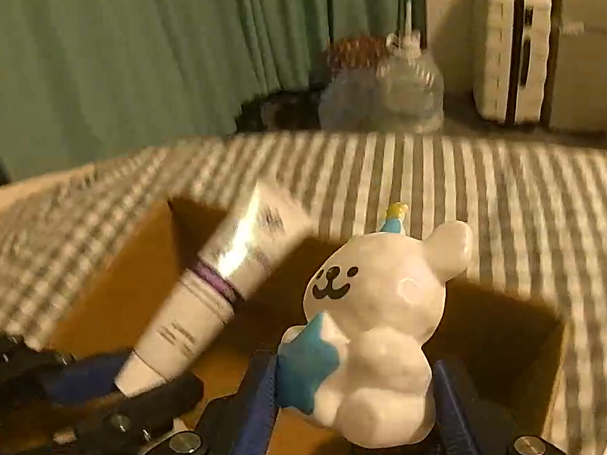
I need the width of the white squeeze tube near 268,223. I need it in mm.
Looks like 27 millimeters.
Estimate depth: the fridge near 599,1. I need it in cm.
Around 122.5 centimeters.
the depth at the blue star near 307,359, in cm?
It's 9.7 centimeters away.
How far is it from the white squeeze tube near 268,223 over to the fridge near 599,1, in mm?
Looks like 1732 millimeters.
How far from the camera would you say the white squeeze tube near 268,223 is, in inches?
Maybe 6.7 inches.
